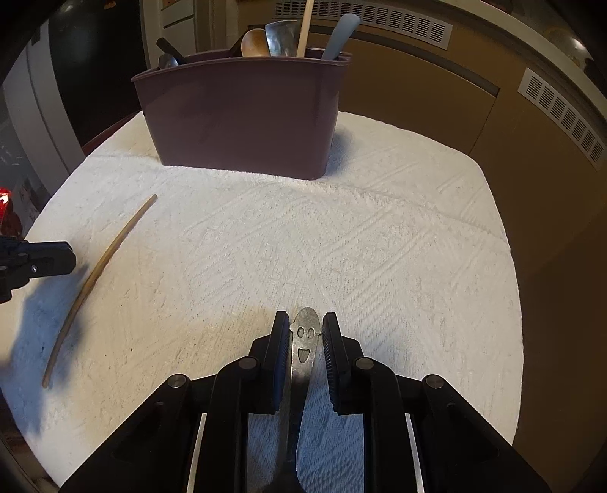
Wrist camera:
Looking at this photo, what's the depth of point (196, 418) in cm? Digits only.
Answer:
6.2
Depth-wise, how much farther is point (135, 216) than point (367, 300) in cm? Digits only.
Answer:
2.4
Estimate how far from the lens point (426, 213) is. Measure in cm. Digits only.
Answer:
18.6
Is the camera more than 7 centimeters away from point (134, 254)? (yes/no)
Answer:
Yes
